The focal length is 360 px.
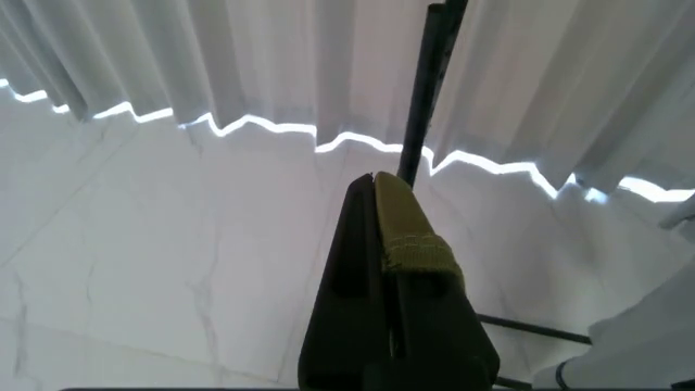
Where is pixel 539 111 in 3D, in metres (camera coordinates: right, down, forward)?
(0.609, -0.271, 1.092)

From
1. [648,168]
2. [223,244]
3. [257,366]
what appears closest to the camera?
[257,366]

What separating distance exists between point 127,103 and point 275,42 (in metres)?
0.667

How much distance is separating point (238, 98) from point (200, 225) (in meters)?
0.513

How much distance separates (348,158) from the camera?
1261mm

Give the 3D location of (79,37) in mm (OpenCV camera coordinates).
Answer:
(-883, -538, 1167)

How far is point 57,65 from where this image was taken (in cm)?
123.2

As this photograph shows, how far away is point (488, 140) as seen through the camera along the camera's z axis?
3.999 feet

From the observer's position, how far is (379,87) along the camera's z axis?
1.160 metres

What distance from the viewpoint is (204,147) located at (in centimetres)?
125.8

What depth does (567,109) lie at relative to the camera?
3.525 ft

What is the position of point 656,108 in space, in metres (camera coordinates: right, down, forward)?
(0.872, -0.252, 0.972)

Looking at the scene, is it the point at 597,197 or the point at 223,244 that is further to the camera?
the point at 597,197

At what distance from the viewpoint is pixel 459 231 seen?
1.077 metres

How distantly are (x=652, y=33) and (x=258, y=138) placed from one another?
1178 millimetres

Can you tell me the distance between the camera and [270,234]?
3.400 ft

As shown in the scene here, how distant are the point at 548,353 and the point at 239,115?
1230 millimetres

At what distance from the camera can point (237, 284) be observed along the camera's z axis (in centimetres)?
92.9

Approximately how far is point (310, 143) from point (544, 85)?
0.774m

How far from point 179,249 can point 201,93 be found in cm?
60.2

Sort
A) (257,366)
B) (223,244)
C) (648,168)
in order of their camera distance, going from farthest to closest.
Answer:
(648,168)
(223,244)
(257,366)

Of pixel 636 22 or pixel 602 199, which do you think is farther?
pixel 602 199

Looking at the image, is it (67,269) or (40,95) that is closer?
(67,269)
